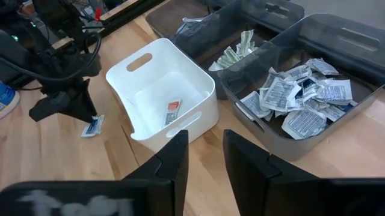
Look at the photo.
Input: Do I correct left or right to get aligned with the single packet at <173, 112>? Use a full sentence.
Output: The side of the gripper that the single packet at <173, 112> is on is the left.
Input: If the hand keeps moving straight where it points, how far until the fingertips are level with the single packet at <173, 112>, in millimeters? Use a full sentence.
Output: Counting only the direction the gripper points, the single packet at <173, 112> is ahead of the jaw tips by 236 mm.
